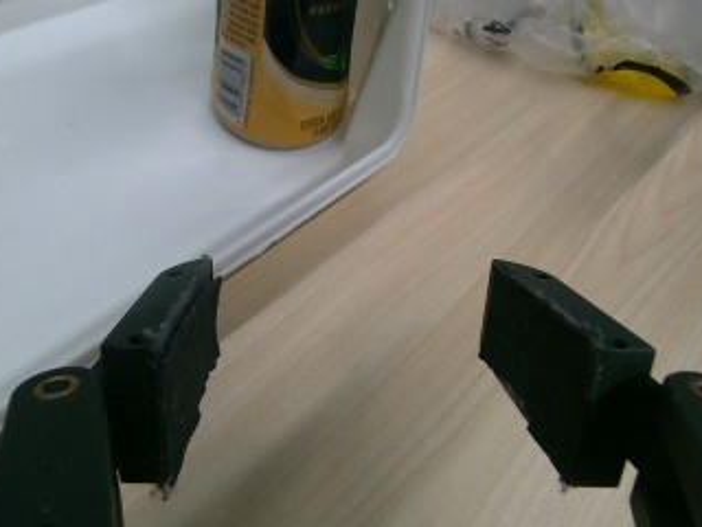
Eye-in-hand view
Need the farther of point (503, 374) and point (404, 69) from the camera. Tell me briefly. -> Of point (503, 374) and point (404, 69), the one sitting further away is point (404, 69).
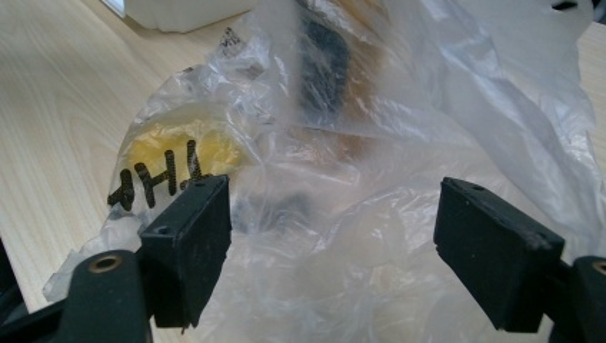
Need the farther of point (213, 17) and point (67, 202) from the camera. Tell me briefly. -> Of point (213, 17) and point (67, 202), the one sitting further away is point (213, 17).
